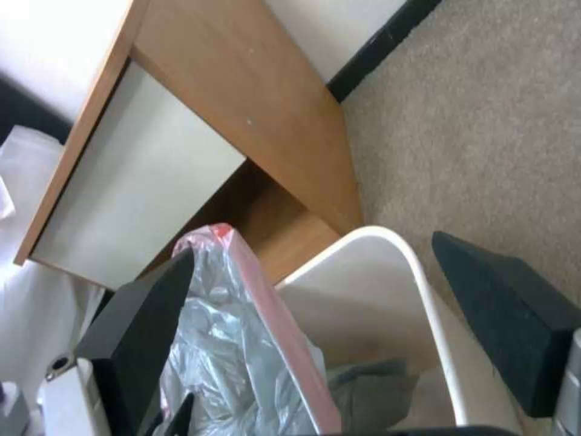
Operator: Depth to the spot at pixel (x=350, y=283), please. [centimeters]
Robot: 26.3
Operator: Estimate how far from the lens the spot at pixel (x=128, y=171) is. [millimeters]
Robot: 369
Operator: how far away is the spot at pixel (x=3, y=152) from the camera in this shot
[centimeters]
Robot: 57.6
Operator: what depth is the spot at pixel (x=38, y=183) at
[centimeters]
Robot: 58.5
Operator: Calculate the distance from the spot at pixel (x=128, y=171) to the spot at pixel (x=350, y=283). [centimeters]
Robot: 29.3
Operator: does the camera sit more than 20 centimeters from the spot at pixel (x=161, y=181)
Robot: Yes
